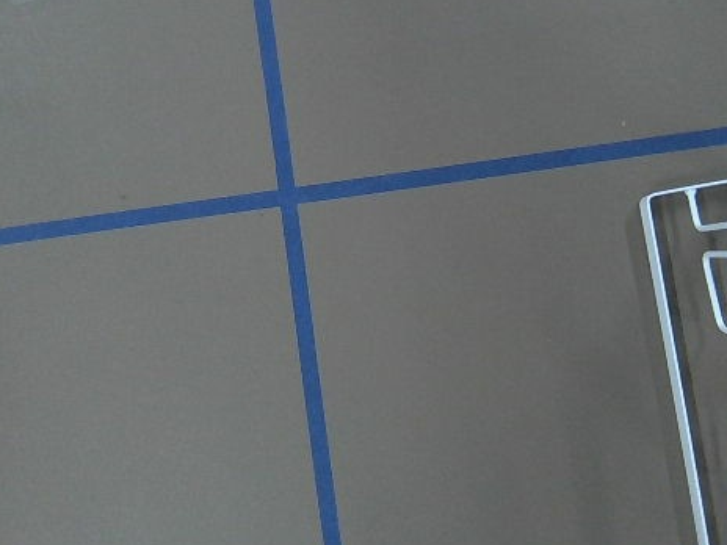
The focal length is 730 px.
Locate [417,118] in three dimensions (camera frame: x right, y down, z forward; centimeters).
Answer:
(3.2, -9.0, 42.1)

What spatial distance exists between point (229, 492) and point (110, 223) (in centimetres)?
17.2

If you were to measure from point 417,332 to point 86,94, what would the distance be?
0.24m

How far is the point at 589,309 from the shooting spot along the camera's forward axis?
0.41 metres

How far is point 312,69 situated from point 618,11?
18.1 cm

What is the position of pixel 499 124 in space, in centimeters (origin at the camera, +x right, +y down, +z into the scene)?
(7.9, -8.6, 41.6)

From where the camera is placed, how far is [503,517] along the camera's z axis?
1.355ft

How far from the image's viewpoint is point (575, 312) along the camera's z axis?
41.1 centimetres

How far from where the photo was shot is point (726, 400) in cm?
40.3

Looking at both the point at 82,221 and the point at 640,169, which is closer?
the point at 640,169

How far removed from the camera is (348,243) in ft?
1.39

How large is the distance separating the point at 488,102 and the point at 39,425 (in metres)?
0.32

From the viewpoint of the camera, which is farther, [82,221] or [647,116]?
[82,221]

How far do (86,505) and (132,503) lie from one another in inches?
1.06

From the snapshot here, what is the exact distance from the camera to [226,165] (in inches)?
16.94

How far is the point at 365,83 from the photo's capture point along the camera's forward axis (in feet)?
1.39

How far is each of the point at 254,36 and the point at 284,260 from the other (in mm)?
134

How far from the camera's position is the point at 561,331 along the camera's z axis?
41.2cm

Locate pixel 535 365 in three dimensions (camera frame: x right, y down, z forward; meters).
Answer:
(0.098, 0.053, 0.413)

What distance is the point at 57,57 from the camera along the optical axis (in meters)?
0.44

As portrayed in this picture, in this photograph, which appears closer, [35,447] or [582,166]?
[582,166]
